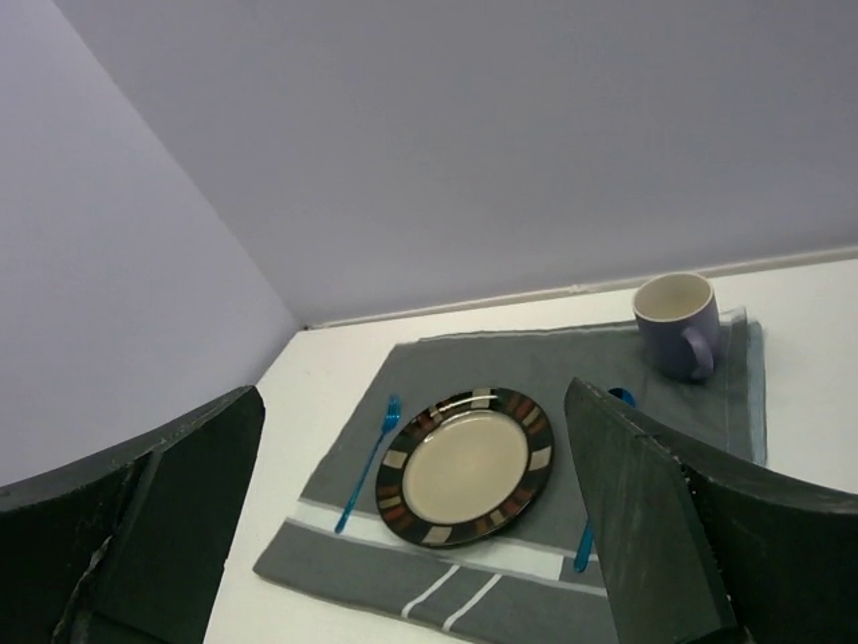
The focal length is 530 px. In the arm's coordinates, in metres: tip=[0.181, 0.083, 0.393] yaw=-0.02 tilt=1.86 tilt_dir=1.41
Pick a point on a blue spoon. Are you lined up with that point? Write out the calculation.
Blue spoon: at (582, 557)
Spot straight below the gripper: below the picture
Error right in the picture ~ -0.015 m
Error up in the picture ~ 0.184 m
Picture right, in the arm's axes = (cos(yaw), sin(yaw)) = (cos(-0.02), sin(-0.02)) = (1.000, -0.020)
Picture up, in the arm's axes = (-sin(yaw), cos(yaw)) = (0.020, 1.000)
Move = error right * picture right + error up * picture up = -0.015 * (1.000, -0.020) + 0.184 * (0.020, 1.000) = (-0.011, 0.184) m
Target = tip + move = (0.181, 0.083) + (-0.011, 0.184) = (0.170, 0.267) m
Length of the move = sqrt((-0.011)**2 + 0.184**2) = 0.184 m
Lined up (within 0.02 m)? 0.184 >= 0.02, so no
